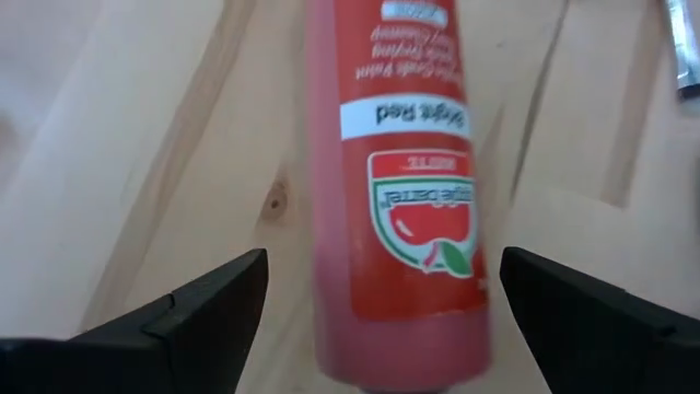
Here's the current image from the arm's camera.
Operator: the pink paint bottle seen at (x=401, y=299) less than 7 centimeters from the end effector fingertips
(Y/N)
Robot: Y.
